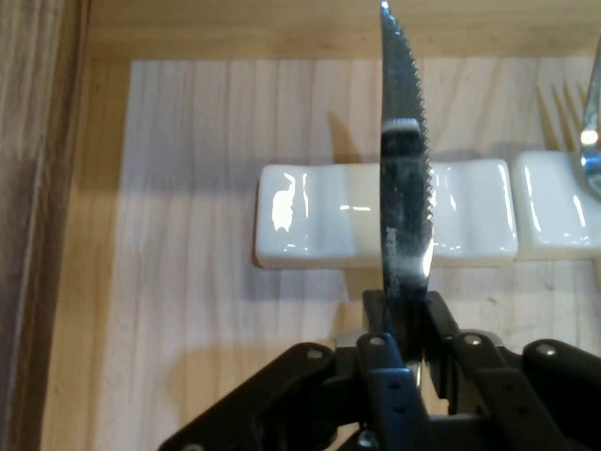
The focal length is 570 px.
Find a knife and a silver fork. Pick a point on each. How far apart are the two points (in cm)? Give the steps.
Knife: at (406, 192), depth: about 17.1 cm
Silver fork: at (587, 133), depth: about 22.6 cm
Gap in the image plane: about 8.5 cm
Depth gap = 22.6 - 17.1 = 5.5 cm
Distance = sqrt(gap in the image plane^2 + depth gap^2) = sqrt(8.5^2 + 5.5^2) = 10.1 cm
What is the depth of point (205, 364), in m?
0.247
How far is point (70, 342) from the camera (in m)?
0.253
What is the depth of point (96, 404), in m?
0.246
